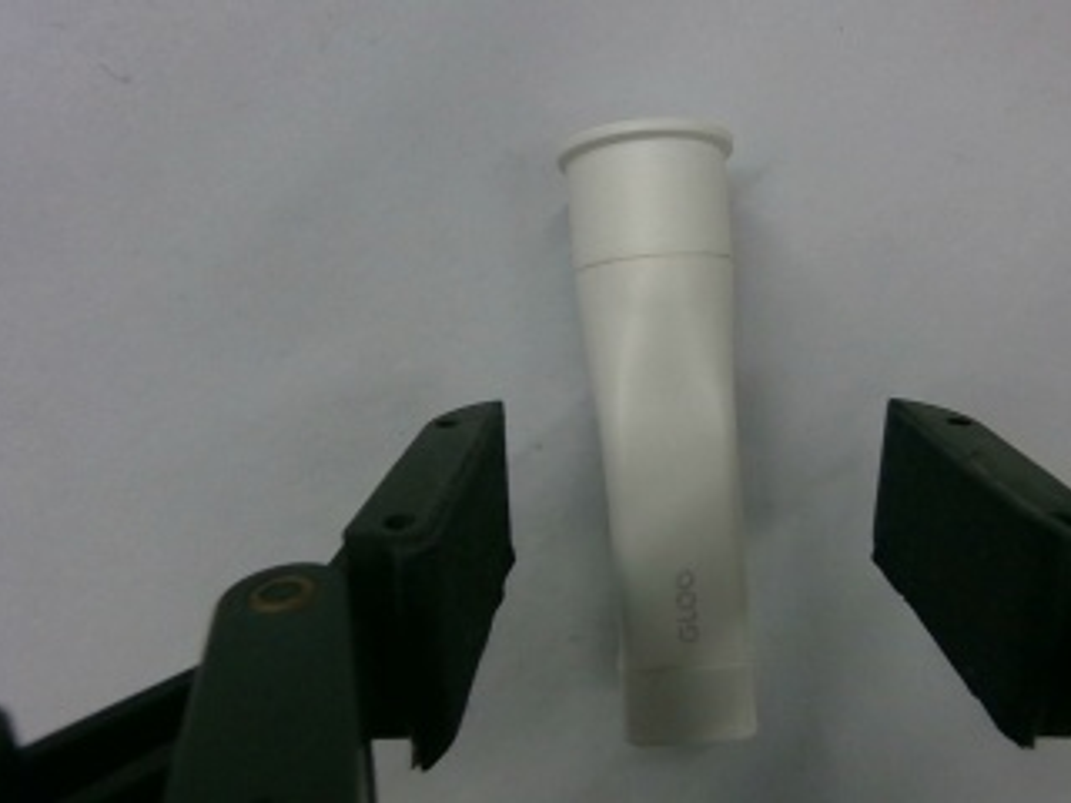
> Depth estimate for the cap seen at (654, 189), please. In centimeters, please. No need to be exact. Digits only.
11
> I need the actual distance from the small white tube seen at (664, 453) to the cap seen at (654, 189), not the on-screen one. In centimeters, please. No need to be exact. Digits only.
4
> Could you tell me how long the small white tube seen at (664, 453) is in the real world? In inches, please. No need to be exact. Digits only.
4
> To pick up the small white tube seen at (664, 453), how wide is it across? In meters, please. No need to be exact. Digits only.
0.02
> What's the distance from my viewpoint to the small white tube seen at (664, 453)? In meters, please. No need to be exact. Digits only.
0.11
